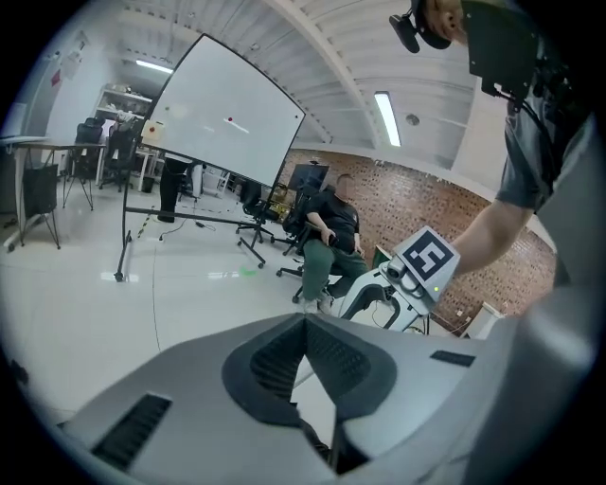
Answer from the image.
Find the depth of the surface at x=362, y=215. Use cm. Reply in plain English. The distance from the camera to the surface at x=362, y=215 is 395.5 cm.
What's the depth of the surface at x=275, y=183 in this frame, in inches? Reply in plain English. The camera is separated from the surface at x=275, y=183 by 69.4 in.
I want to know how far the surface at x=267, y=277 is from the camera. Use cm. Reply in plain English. The estimated depth of the surface at x=267, y=277 from the camera is 174.7 cm.
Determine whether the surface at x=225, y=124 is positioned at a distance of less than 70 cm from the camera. No.
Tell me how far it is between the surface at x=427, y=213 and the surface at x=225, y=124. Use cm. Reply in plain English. Taking depth into account, the surface at x=427, y=213 and the surface at x=225, y=124 are 426.1 cm apart.
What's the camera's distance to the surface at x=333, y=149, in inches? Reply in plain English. Measured from the camera, the surface at x=333, y=149 is 179.0 in away.
